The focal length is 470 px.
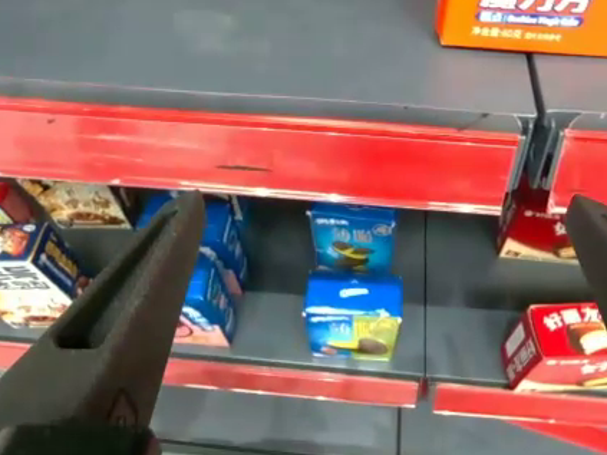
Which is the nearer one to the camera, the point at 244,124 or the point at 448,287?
the point at 244,124

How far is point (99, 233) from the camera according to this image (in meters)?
0.709

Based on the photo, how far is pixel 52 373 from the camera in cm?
7.6

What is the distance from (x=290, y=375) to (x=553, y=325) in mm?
305

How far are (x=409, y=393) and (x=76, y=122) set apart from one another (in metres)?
0.482

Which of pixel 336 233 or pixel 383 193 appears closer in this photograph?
pixel 383 193

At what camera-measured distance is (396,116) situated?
0.206 meters

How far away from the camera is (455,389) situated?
0.549 metres

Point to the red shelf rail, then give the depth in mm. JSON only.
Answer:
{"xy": [228, 145], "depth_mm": 224}

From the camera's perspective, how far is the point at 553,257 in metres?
0.601

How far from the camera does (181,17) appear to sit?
258 millimetres

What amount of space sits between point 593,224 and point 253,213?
0.605 m

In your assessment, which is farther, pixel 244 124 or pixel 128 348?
pixel 244 124

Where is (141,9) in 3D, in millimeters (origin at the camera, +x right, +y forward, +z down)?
(-88, 265, -120)

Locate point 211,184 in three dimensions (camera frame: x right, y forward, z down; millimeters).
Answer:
(-45, 240, -22)

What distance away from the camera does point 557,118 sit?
0.194 meters

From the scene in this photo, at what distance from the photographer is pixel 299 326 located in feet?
1.953

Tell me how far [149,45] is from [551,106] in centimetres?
19.7
